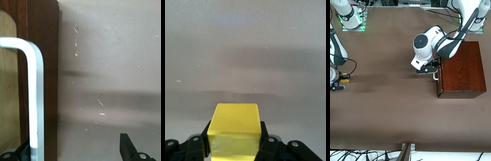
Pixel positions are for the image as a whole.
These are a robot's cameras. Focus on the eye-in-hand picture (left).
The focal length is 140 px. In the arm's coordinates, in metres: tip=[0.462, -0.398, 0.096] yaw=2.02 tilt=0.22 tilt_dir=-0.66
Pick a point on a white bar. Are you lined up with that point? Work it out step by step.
White bar: pixel (35, 97)
Spot straight below the gripper: (94, 107)
Error right in the image ≈ -0.026 m
Error up in the image ≈ 0.061 m
Image right, in the arm's axes = (cos(yaw), sin(yaw)) = (cos(2.02), sin(2.02)) = (-0.434, 0.901)
Image up, in the arm's axes = (-sin(yaw), cos(yaw)) = (-0.901, -0.434)
Move = error right × image right + error up × image up = -0.026 × (-0.434, 0.901) + 0.061 × (-0.901, -0.434) = (-0.044, -0.050) m
New position = tip + move = (0.462, -0.398) + (-0.044, -0.050) = (0.418, -0.448) m
Distance to move = √((-0.044)² + (-0.050)²) = 0.067 m
Lined up (within 0.02 m)? 0.067 ≥ 0.02, so no
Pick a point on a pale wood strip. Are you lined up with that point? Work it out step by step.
Pale wood strip: pixel (1, 88)
Spot straight below the gripper: (94, 107)
Error right in the image ≈ -0.060 m
Error up in the image ≈ 0.069 m
Image right, in the arm's axes = (cos(yaw), sin(yaw)) = (cos(2.02), sin(2.02)) = (-0.434, 0.901)
Image up, in the arm's axes = (-sin(yaw), cos(yaw)) = (-0.901, -0.434)
Move = error right × image right + error up × image up = -0.060 × (-0.434, 0.901) + 0.069 × (-0.901, -0.434) = (-0.036, -0.084) m
New position = tip + move = (0.462, -0.398) + (-0.036, -0.084) = (0.426, -0.482) m
Distance to move = √((-0.036)² + (-0.084)²) = 0.091 m
Lined up (within 0.02 m)? 0.091 ≥ 0.02, so no
